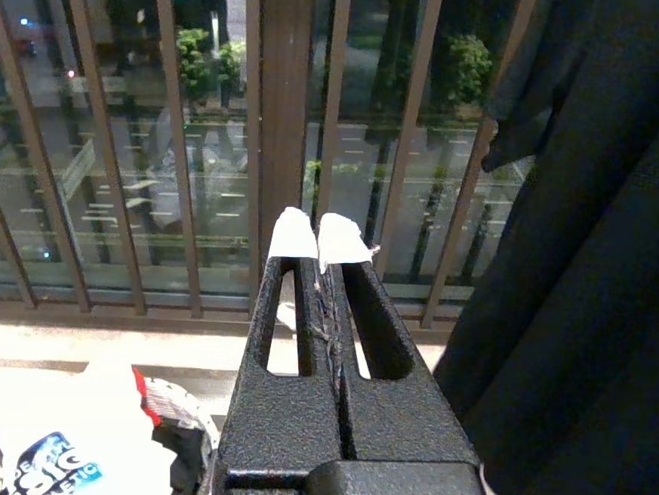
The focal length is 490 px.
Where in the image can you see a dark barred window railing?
(90, 161)

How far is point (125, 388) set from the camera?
0.852m

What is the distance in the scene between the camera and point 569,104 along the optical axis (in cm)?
44.3

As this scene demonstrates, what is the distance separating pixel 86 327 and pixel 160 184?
432mm

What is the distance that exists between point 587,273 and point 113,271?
3.031ft

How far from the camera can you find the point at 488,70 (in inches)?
31.05

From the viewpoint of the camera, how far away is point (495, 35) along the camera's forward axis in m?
0.753

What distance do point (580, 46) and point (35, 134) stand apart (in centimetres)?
81.2

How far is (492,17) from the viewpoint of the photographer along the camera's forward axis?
73.3cm

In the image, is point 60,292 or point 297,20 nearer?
point 297,20

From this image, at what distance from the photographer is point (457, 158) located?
890mm

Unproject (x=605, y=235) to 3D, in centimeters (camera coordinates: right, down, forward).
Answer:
(21.8, -1.0, 41.7)

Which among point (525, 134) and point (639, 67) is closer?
point (639, 67)

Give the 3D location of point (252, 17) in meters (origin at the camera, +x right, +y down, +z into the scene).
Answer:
(-0.115, -0.335, 0.702)

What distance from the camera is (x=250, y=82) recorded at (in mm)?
768

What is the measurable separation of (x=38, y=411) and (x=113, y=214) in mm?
387

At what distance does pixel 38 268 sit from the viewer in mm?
1022

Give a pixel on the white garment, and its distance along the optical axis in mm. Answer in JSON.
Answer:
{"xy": [66, 448], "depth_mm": 759}
